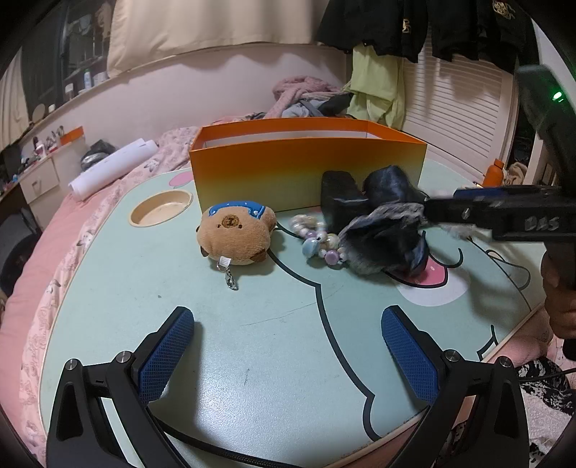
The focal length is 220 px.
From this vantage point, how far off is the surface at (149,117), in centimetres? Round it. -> Looks like 100 centimetres.
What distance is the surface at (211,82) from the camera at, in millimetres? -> The camera is 1008 millimetres from the surface at (211,82).
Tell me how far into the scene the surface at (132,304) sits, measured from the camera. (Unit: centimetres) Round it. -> Roughly 12 centimetres.
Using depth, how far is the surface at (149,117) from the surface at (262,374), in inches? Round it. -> ~59 inches
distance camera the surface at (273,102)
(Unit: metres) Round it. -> It's roughly 1.20 metres from the lens.
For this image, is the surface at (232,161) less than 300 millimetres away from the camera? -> yes
